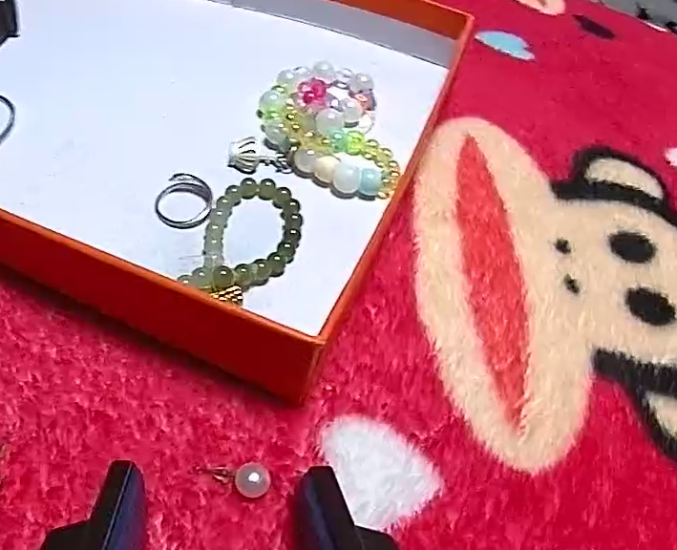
Please give distance of the point at (35,323) from the point at (321,159). Answer in cm. Answer in JSON. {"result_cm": 10.3}
I'd like to know the distance between the point at (271,309) and the point at (437,253). Answer in cm. Answer in JSON. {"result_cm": 5.9}
From the camera, how far is the point at (520,43) in cm? Answer in JSON. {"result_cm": 30.1}
Is it the case that the point at (106,268) lies farther from the camera than the point at (437,253)? Answer in JSON. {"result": false}
The point at (231,232) is how far from the point at (106,268) in cm? Answer in JSON. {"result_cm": 5.2}
How far from the camera would you say the point at (35,323) is in cm? Answer in JSON. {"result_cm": 14.5}
I need to know which of the point at (321,159) and the point at (271,309) is farther from the camera. Answer in JSON. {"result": "point at (321,159)"}
What's the distance from my viewpoint to the point at (231,232) in cm? Answer in JSON. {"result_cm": 17.3}
